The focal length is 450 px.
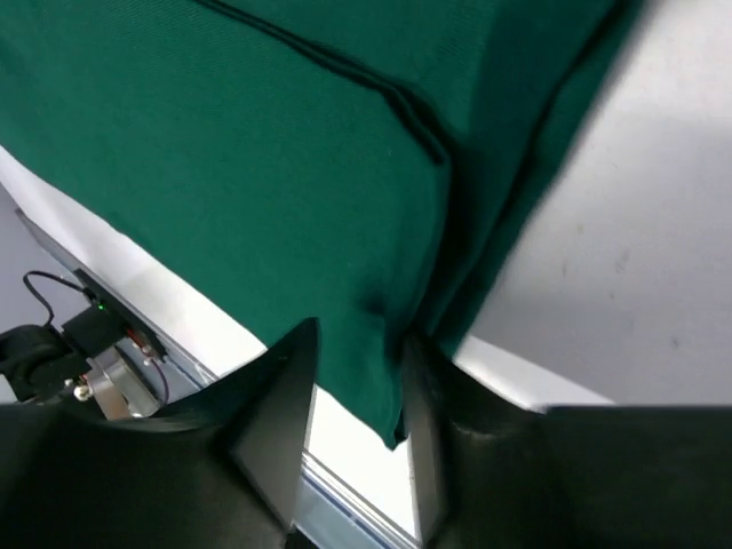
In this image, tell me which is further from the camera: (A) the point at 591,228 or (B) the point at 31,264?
(B) the point at 31,264

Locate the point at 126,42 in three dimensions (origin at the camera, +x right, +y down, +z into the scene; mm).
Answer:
(-88, -81, 158)

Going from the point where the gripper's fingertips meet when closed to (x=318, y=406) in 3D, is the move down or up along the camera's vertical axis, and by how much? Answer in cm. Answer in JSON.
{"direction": "down", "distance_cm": 7.3}

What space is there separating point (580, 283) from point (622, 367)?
0.027m

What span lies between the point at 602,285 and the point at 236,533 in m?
0.090

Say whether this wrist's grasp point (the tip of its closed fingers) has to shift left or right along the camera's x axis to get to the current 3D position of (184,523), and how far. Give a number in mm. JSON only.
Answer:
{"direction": "left", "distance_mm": 18}

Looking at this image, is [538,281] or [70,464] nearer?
[70,464]

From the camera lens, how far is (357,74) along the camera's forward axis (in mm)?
103

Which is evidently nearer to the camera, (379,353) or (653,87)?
(653,87)

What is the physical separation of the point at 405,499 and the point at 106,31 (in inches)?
12.15

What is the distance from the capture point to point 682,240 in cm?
8.6

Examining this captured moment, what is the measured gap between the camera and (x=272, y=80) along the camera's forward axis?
4.84 inches

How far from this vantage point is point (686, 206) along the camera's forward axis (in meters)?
0.081

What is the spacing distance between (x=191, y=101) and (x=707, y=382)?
0.561ft

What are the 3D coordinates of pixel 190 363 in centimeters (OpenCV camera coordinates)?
(-21.9, 10.8, 53.1)

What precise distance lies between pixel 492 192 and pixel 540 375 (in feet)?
0.217

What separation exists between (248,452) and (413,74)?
7.9 cm

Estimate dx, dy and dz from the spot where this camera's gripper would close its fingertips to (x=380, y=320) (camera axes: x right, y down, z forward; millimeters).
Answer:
(7, -1, 10)

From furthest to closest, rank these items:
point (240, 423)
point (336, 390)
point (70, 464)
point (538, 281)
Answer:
point (336, 390)
point (538, 281)
point (240, 423)
point (70, 464)

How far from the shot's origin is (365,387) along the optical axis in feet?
0.638

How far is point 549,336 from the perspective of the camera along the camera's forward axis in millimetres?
124

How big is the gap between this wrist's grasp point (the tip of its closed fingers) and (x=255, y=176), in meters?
0.064

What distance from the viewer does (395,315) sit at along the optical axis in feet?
0.482

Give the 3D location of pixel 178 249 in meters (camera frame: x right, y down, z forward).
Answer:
(-0.105, -0.012, 0.239)

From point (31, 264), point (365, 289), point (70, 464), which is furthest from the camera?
point (31, 264)

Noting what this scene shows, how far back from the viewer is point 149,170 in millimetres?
209

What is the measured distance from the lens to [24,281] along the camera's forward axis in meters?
0.783
